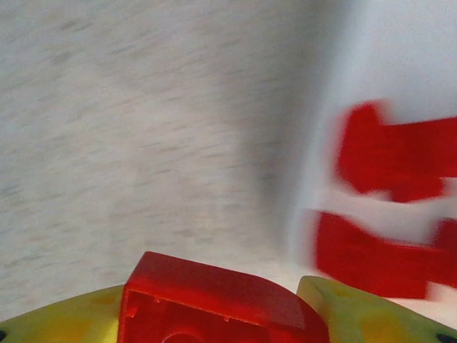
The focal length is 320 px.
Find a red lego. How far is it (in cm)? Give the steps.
Position in the image: (194, 320)
Edge pixels: (119, 315), (318, 315)
Apparent size = 318 − 119 = 199 px
Physical size ≈ 4.3 cm
Depth = focal length × physical size ÷ apparent size = 320 × 4.3 ÷ 199 = 6.9 cm
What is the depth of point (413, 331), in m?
0.06
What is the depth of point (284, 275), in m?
0.20
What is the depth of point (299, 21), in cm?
19.3
